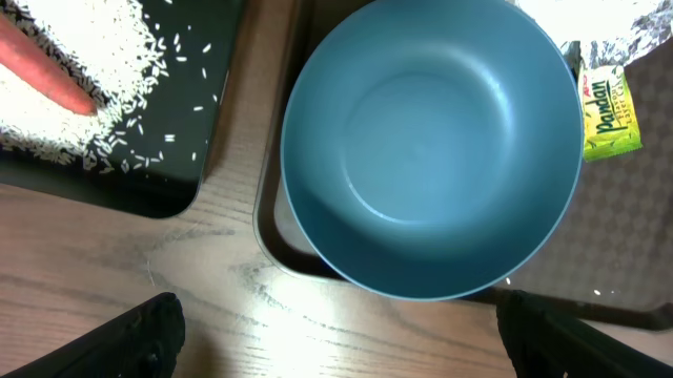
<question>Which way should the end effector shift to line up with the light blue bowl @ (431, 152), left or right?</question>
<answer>Right.</answer>
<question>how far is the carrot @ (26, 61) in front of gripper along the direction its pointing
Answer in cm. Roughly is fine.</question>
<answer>Approx. 15 cm.</answer>
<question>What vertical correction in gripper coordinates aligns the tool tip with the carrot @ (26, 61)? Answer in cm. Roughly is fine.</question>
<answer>Up 5 cm.</answer>
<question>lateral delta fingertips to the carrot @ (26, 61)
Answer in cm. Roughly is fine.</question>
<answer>Left 19 cm.</answer>
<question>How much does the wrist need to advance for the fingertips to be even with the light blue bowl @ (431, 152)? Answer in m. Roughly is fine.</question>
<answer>Approx. 0.19 m.</answer>
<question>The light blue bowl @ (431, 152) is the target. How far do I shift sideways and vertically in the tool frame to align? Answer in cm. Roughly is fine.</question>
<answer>Right 7 cm, down 2 cm.</answer>
